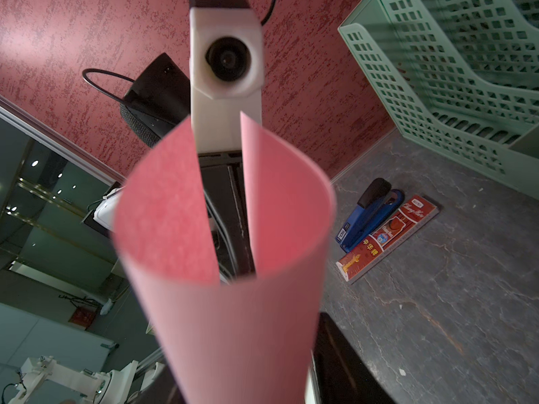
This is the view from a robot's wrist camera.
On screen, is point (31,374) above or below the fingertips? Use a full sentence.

In the image, point (31,374) is below the fingertips.

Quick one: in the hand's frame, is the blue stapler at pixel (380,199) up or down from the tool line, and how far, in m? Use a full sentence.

The gripper's vertical error to the blue stapler at pixel (380,199), expressed in its own frame, is 0.111 m down.

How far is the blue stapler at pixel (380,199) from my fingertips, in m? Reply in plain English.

Straight-line range from the fingertips to the blue stapler at pixel (380,199): 0.416 m.

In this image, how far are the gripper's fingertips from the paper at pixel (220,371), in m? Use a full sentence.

The Euclidean distance from the gripper fingertips to the paper at pixel (220,371) is 0.055 m.

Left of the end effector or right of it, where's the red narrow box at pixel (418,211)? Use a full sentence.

To line up with the red narrow box at pixel (418,211), the gripper must shift right.

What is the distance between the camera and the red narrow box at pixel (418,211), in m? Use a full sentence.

From the viewpoint of this photo, the red narrow box at pixel (418,211) is 0.394 m away.

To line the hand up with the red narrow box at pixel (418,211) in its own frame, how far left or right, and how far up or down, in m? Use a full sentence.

The alignment correction needed for the red narrow box at pixel (418,211) in the gripper's frame is 0.272 m right and 0.108 m down.

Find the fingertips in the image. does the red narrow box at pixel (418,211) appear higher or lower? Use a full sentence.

The red narrow box at pixel (418,211) is higher in the image.

